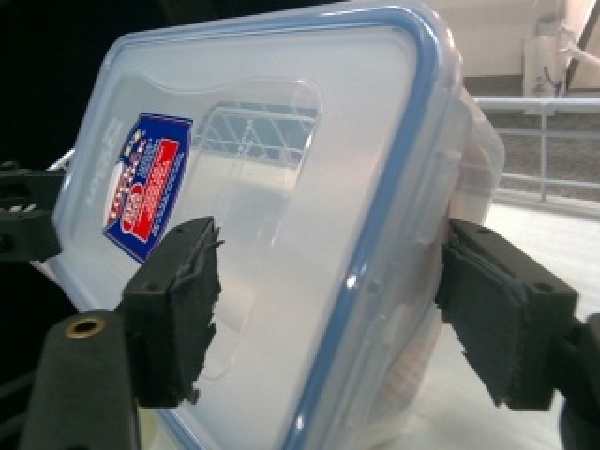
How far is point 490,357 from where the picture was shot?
0.080 meters

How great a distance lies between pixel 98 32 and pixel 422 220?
4.208ft

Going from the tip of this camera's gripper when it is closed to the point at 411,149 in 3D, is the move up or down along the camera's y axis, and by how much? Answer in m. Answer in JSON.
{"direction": "up", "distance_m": 0.022}

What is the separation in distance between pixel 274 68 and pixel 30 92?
1145 millimetres

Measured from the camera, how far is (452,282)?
0.094 m

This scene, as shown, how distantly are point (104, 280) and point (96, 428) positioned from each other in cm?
15.9

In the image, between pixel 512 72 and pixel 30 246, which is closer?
pixel 30 246

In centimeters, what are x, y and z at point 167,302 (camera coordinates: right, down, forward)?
(-2.3, 1.4, 7.2)

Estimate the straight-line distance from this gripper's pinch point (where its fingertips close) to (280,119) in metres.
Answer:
0.050

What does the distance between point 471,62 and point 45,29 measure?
1.412m

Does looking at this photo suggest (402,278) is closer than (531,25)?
Yes

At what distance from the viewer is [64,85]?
1.075 m

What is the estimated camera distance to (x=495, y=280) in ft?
0.256

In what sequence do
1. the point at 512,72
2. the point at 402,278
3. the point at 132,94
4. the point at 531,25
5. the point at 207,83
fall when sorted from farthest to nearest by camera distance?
the point at 512,72 > the point at 531,25 > the point at 132,94 > the point at 207,83 > the point at 402,278

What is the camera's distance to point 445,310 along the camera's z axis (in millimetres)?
100

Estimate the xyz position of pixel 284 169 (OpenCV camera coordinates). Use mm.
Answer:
(-5, -17, 128)

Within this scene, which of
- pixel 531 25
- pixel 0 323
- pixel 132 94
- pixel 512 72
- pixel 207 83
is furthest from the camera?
pixel 512 72

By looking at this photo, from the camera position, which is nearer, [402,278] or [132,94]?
[402,278]

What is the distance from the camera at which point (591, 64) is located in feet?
4.363

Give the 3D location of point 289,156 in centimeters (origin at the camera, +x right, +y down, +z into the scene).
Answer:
(-0.3, -2.1, 12.7)

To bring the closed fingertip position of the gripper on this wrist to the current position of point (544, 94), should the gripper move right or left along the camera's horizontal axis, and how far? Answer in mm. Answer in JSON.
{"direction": "right", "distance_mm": 833}

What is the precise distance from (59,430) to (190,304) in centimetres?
3.4

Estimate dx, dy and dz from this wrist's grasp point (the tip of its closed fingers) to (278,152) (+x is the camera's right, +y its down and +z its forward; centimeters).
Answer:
(-1.4, -3.0, 2.1)

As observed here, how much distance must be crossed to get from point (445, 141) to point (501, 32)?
1.592 meters

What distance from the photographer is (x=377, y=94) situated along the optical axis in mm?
97

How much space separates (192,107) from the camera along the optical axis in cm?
18.0

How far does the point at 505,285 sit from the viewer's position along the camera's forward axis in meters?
0.075
